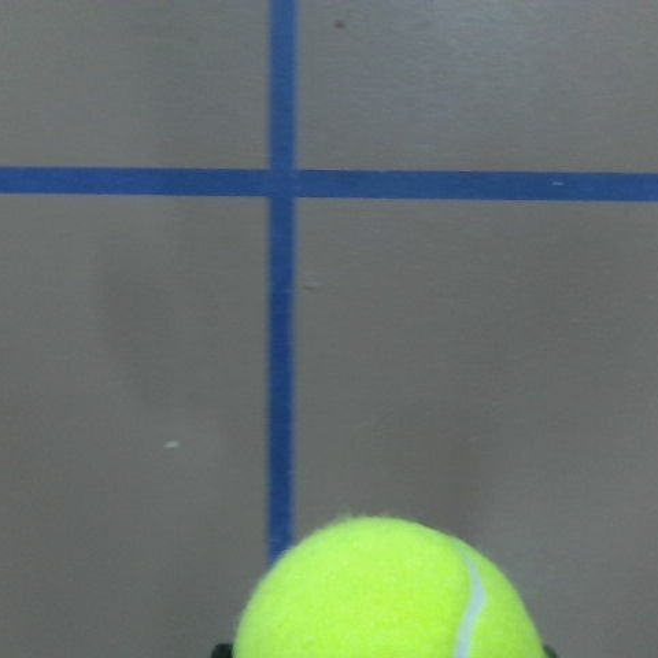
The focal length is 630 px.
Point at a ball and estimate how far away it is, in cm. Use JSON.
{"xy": [372, 586], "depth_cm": 12.1}
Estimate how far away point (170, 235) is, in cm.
26.6
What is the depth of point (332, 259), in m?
0.260
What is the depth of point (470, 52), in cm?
24.9
